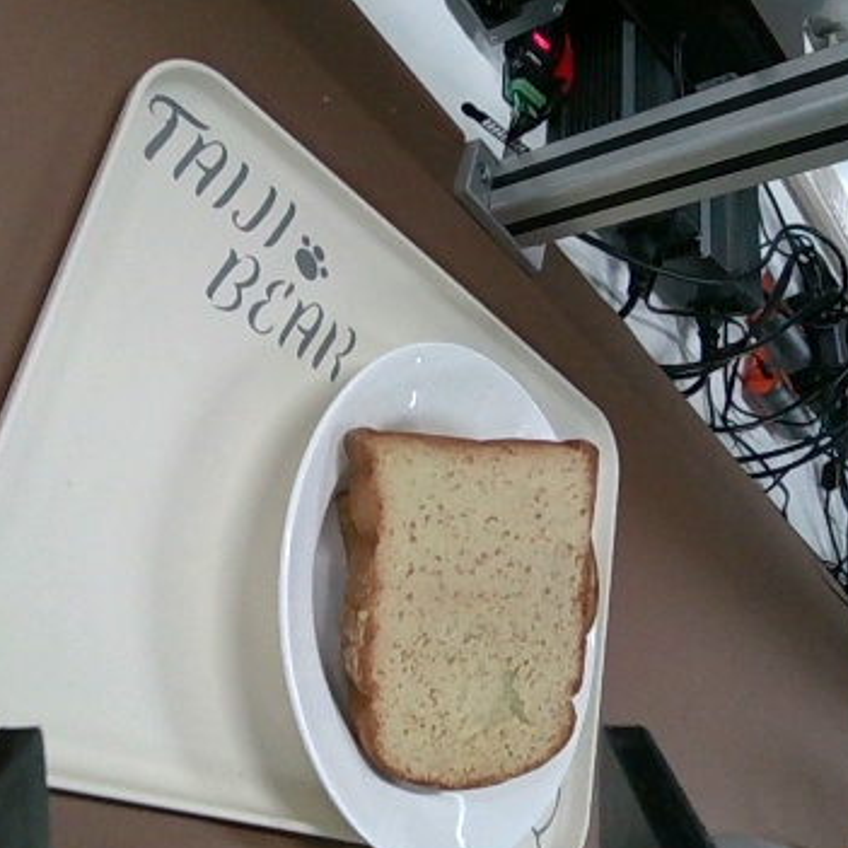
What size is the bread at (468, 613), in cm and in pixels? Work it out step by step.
Real size ≈ 14.2 cm
Edge pixels: (468, 440), (468, 786)
Size in the image = 786 - 440 = 346 px
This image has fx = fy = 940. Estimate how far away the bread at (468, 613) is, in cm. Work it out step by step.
Depth = focal length * real size / size in the image = 940 * 14.2 / 346 = 38.6 cm
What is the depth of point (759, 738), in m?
0.740
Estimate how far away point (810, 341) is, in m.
0.916
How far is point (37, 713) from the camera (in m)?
0.286
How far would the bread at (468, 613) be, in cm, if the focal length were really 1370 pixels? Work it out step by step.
Depth = focal length * real size / size in the image = 1370 * 14.2 / 346 = 56.2 cm
